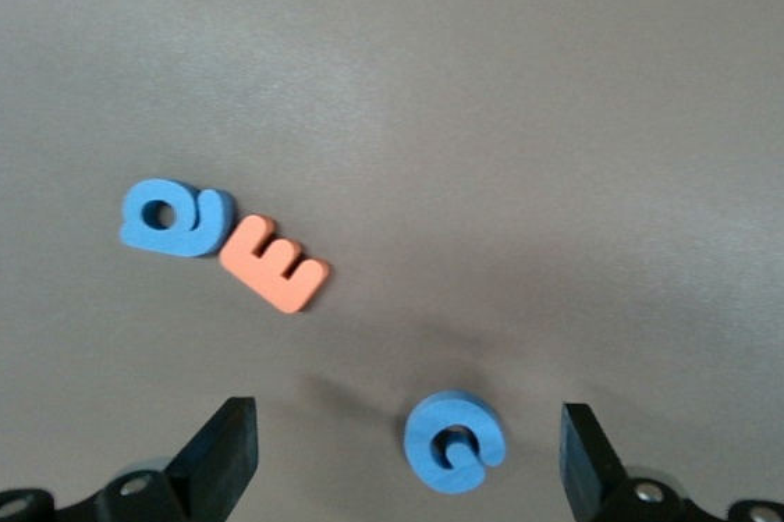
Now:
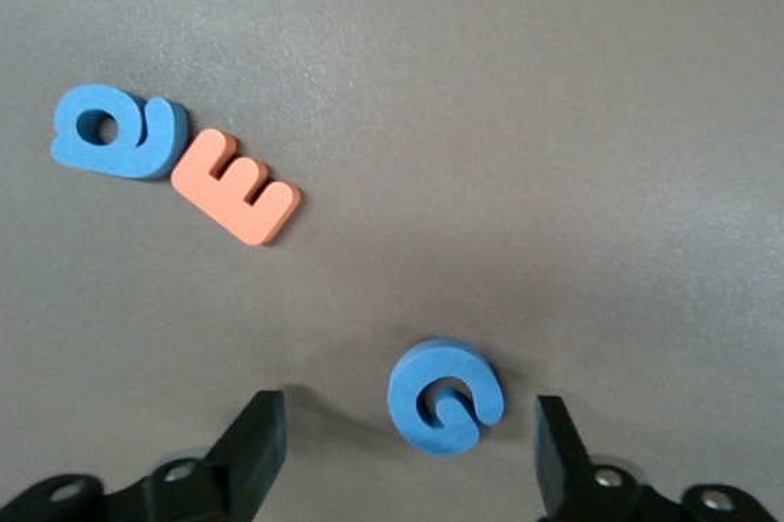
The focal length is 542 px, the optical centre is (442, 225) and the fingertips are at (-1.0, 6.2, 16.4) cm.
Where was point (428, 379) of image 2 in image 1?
[440, 426]
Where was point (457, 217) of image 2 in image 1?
[470, 270]
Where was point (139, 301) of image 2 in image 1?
[190, 359]
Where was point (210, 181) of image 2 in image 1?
[252, 259]
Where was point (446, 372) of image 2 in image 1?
[455, 421]
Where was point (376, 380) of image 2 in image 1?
[395, 426]
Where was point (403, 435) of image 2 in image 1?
[418, 475]
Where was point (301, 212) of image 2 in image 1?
[329, 283]
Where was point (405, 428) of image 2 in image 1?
[420, 469]
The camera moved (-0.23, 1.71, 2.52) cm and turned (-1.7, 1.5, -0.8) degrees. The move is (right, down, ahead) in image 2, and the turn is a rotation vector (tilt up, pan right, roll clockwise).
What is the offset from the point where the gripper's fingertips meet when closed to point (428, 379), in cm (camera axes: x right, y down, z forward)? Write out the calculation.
Same point in image 1: (440, 426)
Lens distortion: small
Without the rotation = (440, 426) rotated by (1.7, -1.5, 0.8) degrees = (423, 408)
Parallax in y = 408 - 379 = 29 px
Pixels from centre = 408 - 225 = 183 px
Depth = (focal length * move down - pixels from centre * move ahead) / parallax = (542 * 1.71 - 183 * 2.52) / 29 = (926.82 - 461.16) / 29 = 465.66 / 29 = 16.1 cm
Right of the camera = (x - centre x) * depth / focal length = (428 - 442) * 16.1 / 542 = -0.4 cm
Down from the camera = (y - centre y) * depth / focal length = (379 - 225) * 16.1 / 542 = 4.6 cm
Offset = (right, down, depth) - fingertips = (-0.4, 4.6, 16.1) - (-1.0, 6.2, 16.4) = (0.6, -1.6, -0.3) cm
Would closing now pinch that exact spot? maybe
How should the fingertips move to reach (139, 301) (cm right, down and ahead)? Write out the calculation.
Same point in image 1: (190, 359)
Lens distortion: small
Without the rotation = (190, 359) rotated by (1.7, -1.5, 0.8) degrees = (173, 340)
Parallax in y = 340 - 301 = 39 px
Pixels from centre = 340 - 225 = 115 px
Depth = (focal length * move down - pixels from centre * move ahead) / parallax = (542 * 1.71 - 115 * 2.52) / 39 = (926.82 - 289.8) / 39 = 637.02 / 39 = 16.3 cm
Right of the camera = (x - centre x) * depth / focal length = (139 - 442) * 16.3 / 542 = -9.1 cm
Down from the camera = (y - centre y) * depth / focal length = (301 - 225) * 16.3 / 542 = 2.3 cm
Offset = (right, down, depth) - fingertips = (-9.1, 2.3, 16.3) - (-1.0, 6.2, 16.4) = (-8.1, -3.9, -0.1) cm
Would closing now pinch that exact spot? no
